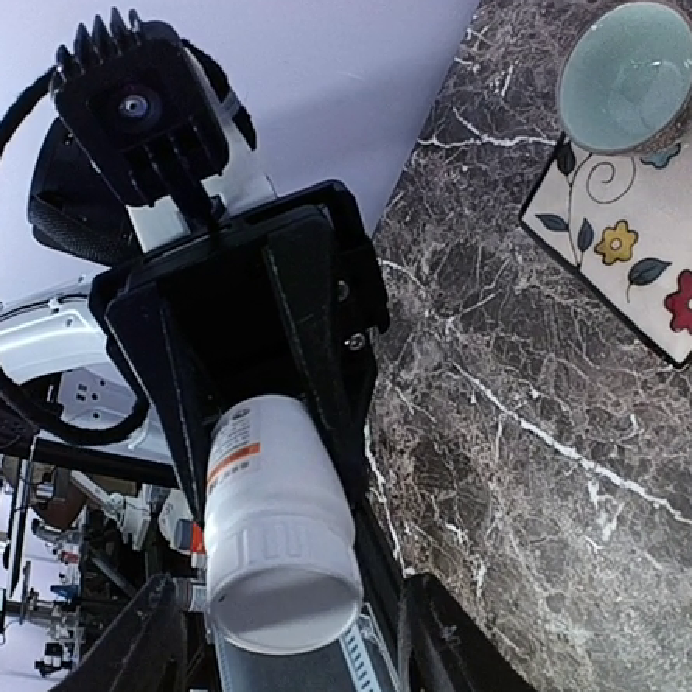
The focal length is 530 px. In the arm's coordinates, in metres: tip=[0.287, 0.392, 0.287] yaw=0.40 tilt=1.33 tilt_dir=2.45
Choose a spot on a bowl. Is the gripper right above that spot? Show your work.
Bowl: at (632, 75)
Going straight down, the gripper lands at: (292, 600)
Gap right in the image ≈ 0.078 m
Gap up in the image ≈ 0.302 m
Image right, in the arm's axes = (cos(yaw), sin(yaw)) = (cos(0.40), sin(0.40)) = (0.921, 0.389)
Image up, in the arm's axes = (-sin(yaw), cos(yaw)) = (-0.389, 0.921)
Move = gap right × image right + gap up × image up = 0.078 × (0.921, 0.389) + 0.302 × (-0.389, 0.921) = (-0.046, 0.308) m
Goal = tip + move = (0.287, 0.392) + (-0.046, 0.308) = (0.241, 0.700) m
Length of the move = √((-0.046)² + 0.308²) = 0.311 m
Lined up (within 0.02 m)? 0.311 ≥ 0.02, so no
